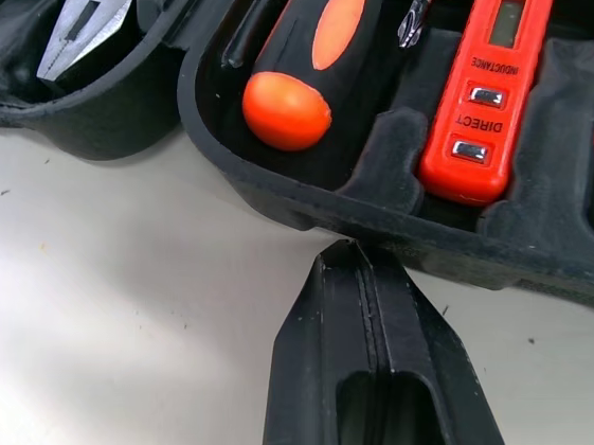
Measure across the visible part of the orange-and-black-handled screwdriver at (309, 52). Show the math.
Real size ≈ 2.2 cm
Edge pixels: (271, 33), (356, 76)
Apparent size = √((356 - 271)² + (76 - 33)²) = 95 px
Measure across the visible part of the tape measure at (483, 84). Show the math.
Real size ≈ 1.6 cm
Edge pixels: (450, 76), (526, 95)
Apparent size = √((526 - 450)² + (95 - 76)²) = 78 px
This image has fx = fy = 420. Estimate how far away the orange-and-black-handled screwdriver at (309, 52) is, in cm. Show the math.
Distance from the camera = focal length × real size / apparent size = 420 × 2.2 / 95 = 9.7 cm
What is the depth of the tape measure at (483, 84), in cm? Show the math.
Distance from the camera = focal length × real size / apparent size = 420 × 1.6 / 78 = 8.6 cm
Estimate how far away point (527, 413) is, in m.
0.083
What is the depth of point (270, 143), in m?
0.097
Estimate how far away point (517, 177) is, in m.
0.081
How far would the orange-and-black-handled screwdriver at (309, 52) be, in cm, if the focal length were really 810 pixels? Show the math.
Distance from the camera = focal length × real size / apparent size = 810 × 2.2 / 95 = 18.8 cm
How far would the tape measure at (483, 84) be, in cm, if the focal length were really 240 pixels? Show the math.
Distance from the camera = focal length × real size / apparent size = 240 × 1.6 / 78 = 4.9 cm
